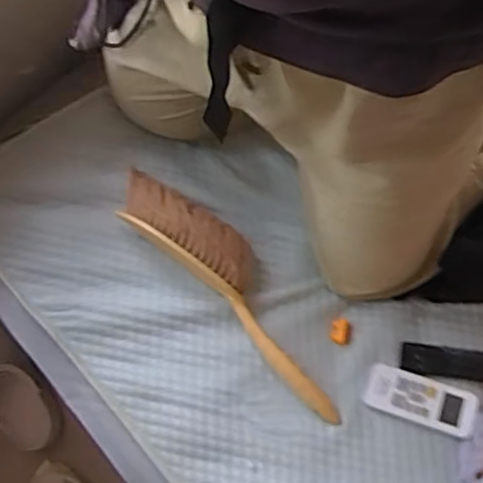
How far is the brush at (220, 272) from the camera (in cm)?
78.7
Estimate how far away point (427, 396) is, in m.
0.76
